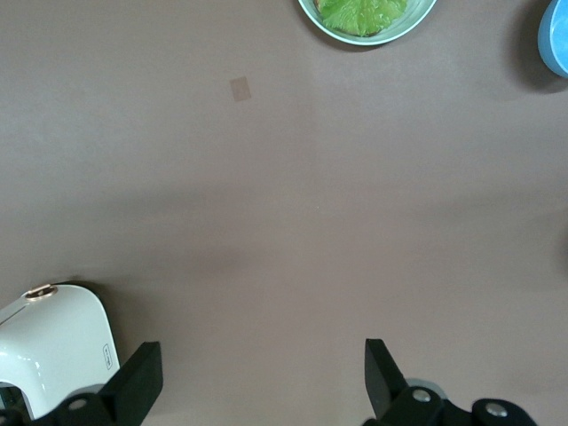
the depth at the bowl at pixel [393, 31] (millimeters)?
447
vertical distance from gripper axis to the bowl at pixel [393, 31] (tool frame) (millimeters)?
279 up
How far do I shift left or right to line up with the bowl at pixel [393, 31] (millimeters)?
150 to the right
